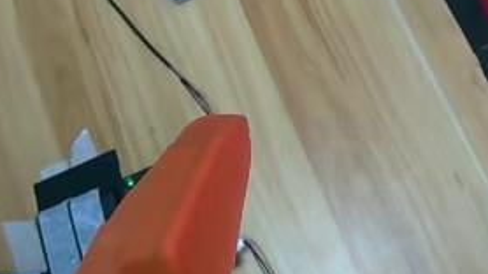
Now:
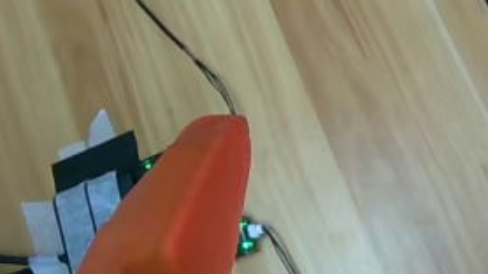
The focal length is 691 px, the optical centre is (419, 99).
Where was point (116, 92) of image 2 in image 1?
[98, 112]
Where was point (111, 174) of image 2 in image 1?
[94, 192]
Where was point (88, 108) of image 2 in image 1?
[70, 128]
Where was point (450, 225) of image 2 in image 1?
[426, 235]
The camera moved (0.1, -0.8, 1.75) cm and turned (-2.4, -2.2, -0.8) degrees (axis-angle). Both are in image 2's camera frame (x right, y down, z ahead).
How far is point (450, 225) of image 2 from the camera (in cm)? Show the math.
In image 1: (426, 235)
Lens distortion: small
Without the rotation = (426, 235) rotated by (2.4, 2.2, 0.8) degrees = (451, 206)
Parallax in y = 206 - 225 = -19 px
Pixels from centre = 206 - 99 = 107 px
Depth = (focal length · move down - pixels from centre · move ahead) / parallax = (691 · (-0.8) - 107 · 1.75) / (-19) = (-552.8 - 187.25) / (-19) = -740.05 / (-19) = 38.9 cm
